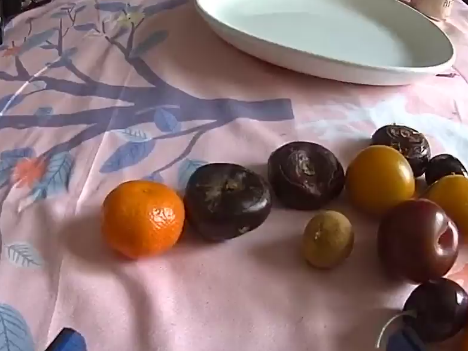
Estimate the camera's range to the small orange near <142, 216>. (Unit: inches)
6.0 inches
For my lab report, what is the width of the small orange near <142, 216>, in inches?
1.4 inches
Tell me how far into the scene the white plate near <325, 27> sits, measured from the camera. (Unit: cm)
33.2 centimeters
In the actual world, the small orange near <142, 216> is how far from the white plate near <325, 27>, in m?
0.300 meters
